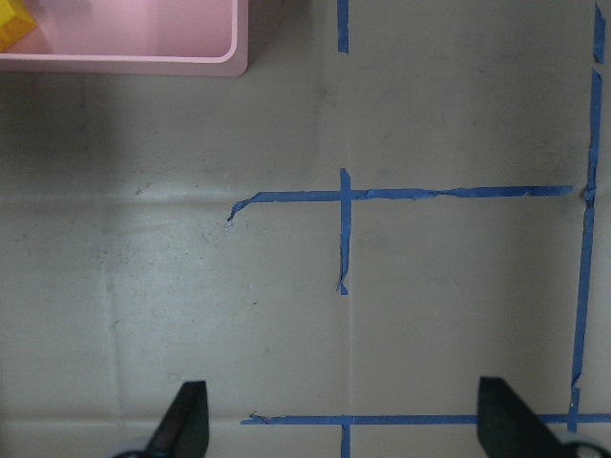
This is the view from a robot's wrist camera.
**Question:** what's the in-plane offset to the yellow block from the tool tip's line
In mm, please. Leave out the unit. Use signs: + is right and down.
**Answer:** (-272, -219)

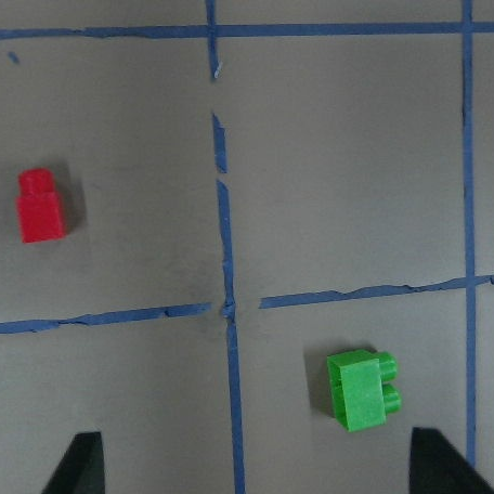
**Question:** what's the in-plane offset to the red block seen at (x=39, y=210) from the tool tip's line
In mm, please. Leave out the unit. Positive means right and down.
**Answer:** (-152, -73)

